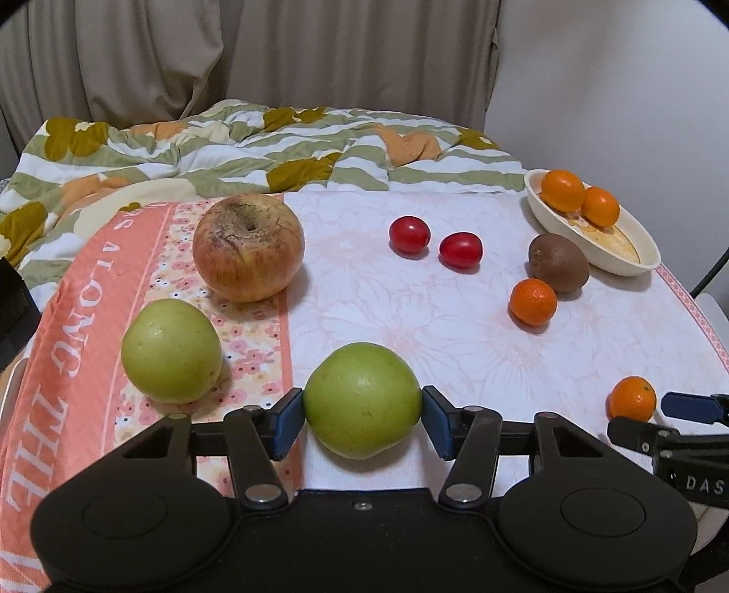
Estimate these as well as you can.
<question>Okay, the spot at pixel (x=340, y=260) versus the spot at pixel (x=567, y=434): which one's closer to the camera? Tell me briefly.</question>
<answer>That would be the spot at pixel (x=567, y=434).</answer>
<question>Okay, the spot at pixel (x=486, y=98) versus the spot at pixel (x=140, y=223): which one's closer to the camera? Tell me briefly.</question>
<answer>That would be the spot at pixel (x=140, y=223).</answer>
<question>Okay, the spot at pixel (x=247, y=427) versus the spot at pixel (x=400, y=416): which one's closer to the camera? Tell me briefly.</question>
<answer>That would be the spot at pixel (x=247, y=427).</answer>
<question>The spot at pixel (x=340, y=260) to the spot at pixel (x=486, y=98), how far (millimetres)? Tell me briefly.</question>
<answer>Roughly 1389 millimetres in a straight line.</answer>
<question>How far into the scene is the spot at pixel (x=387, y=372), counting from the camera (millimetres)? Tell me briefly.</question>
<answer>Maybe 135 millimetres.</answer>
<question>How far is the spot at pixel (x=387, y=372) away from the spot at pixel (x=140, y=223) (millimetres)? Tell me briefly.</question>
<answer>I get 274 millimetres.</answer>
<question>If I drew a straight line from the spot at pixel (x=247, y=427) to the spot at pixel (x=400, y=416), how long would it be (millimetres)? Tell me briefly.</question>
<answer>My estimate is 62 millimetres.</answer>
